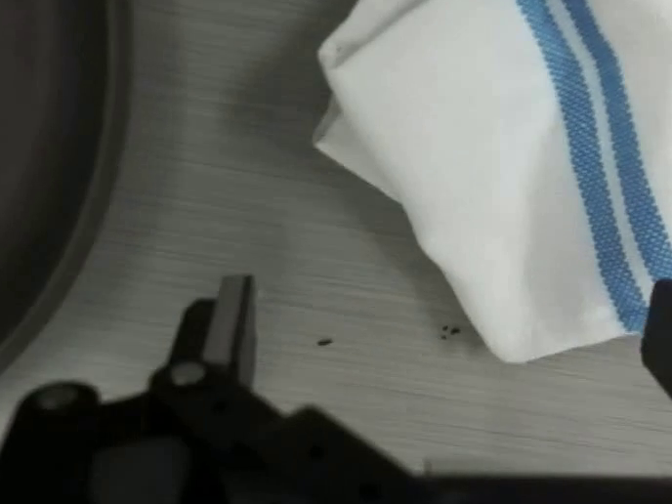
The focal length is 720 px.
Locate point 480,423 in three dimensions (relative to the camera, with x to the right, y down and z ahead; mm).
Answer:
(60, 72, 307)

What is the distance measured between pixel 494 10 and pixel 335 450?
0.16 meters

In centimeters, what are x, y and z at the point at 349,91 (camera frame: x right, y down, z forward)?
(0.4, -4.8, 21.3)

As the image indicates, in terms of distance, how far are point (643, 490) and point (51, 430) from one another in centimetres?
8.0

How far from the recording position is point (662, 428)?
1.019 feet

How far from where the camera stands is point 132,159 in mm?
257

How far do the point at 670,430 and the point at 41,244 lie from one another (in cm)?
26.3

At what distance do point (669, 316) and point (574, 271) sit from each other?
0.270ft

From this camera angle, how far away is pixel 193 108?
0.25 meters

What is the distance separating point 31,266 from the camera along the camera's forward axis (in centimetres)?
23.9

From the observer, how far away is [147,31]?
0.24 m

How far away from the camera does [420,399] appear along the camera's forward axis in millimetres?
302

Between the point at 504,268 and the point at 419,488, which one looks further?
the point at 504,268

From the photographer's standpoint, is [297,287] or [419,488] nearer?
[419,488]

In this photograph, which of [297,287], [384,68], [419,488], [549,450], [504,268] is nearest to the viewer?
[419,488]

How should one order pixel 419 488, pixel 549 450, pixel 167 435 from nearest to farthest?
pixel 419 488
pixel 167 435
pixel 549 450

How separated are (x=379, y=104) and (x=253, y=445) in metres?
0.14

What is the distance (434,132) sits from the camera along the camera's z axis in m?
0.22

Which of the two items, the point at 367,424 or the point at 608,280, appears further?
the point at 367,424

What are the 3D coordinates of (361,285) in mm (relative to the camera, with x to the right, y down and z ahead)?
(10, 13, 280)

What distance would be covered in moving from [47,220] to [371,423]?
0.507 feet

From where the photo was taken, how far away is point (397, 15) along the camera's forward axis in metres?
0.22

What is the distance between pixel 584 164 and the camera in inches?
8.77
